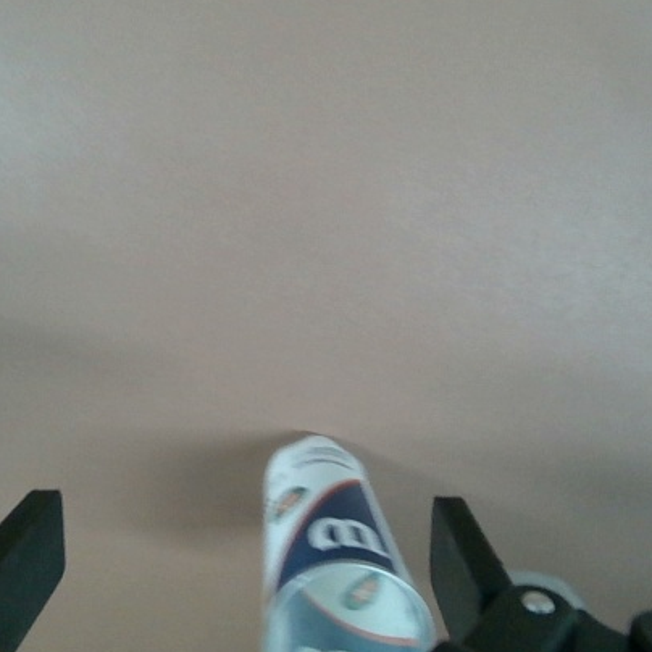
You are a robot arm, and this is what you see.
Q: How far in front of the tool tip does the can located at (331, 552) sit along the tool axis, ignoring sideways offset?
A: 120 mm
Q: With a tolerance of 31 mm, is the gripper pointed at the can located at (331, 552)?
A: no
